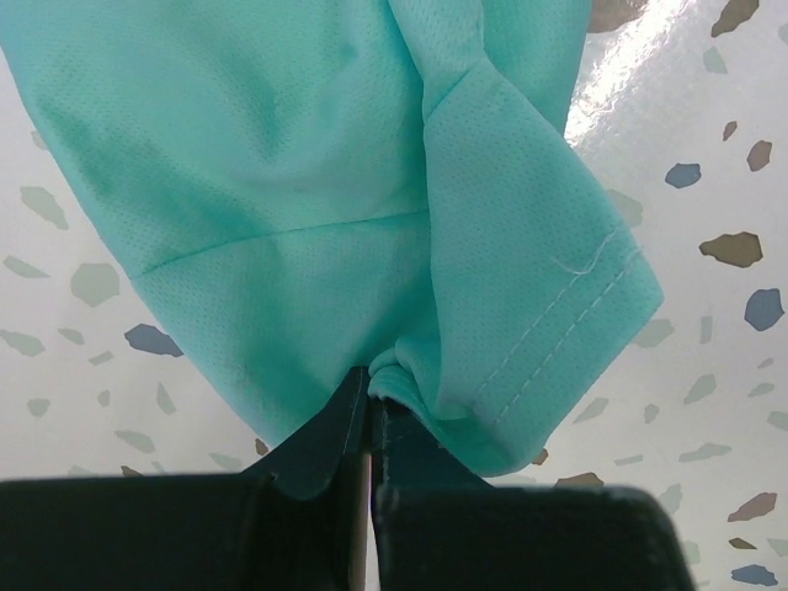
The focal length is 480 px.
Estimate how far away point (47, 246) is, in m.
0.16
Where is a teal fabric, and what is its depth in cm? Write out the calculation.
Location: (329, 185)
Edge pixels: (102, 237), (631, 237)
Apparent size = 631 - 102 = 529 px
Actual size ≈ 14.3 cm
Distance = focal length × actual size / apparent size = 480 × 14.3 / 529 = 13.0 cm
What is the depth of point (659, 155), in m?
0.14
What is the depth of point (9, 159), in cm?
14.9
